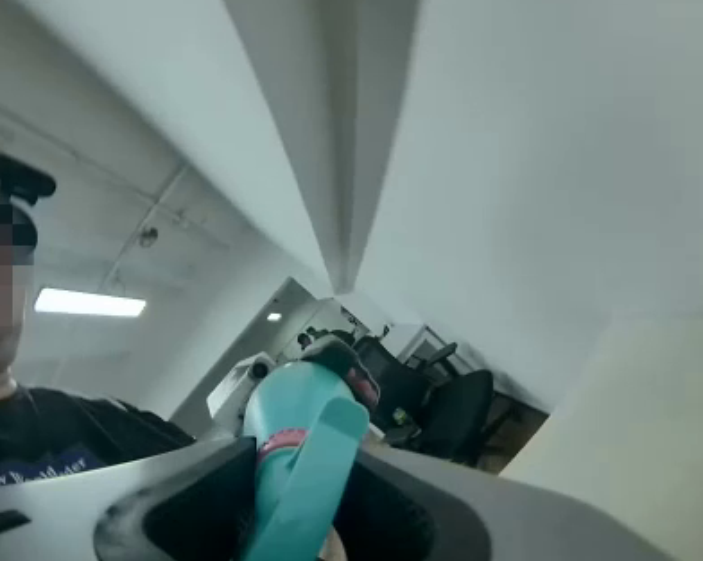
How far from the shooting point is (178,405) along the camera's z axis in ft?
10.251

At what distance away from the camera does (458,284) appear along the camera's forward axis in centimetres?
96.3

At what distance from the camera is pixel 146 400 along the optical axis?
3085 mm

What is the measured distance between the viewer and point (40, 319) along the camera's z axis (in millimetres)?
1575

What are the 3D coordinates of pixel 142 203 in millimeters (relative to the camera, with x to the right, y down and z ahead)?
(-1901, -784, 2021)

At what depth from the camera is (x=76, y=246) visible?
1.586 m

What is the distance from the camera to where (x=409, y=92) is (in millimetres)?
435

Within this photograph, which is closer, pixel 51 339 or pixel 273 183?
pixel 273 183

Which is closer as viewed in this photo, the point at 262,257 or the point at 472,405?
the point at 472,405

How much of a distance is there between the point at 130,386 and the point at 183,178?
3387mm

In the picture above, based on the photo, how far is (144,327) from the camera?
3.208m

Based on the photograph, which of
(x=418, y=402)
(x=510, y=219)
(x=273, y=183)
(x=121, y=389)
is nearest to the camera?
(x=510, y=219)

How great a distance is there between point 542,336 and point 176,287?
12.343 feet

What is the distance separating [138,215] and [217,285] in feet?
5.101

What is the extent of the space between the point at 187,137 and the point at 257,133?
2.587 feet

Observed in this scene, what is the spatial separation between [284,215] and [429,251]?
658mm

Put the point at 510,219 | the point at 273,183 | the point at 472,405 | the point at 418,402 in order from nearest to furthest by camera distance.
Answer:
the point at 510,219 → the point at 273,183 → the point at 472,405 → the point at 418,402

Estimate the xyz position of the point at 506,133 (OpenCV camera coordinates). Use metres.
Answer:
(0.241, -0.222, 0.377)

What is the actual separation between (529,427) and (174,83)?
2011mm

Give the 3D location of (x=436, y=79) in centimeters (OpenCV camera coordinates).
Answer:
(14.3, -31.0, 37.8)

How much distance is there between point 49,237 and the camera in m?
1.309

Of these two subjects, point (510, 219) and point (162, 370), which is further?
point (162, 370)

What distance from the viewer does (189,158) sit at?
1614 millimetres
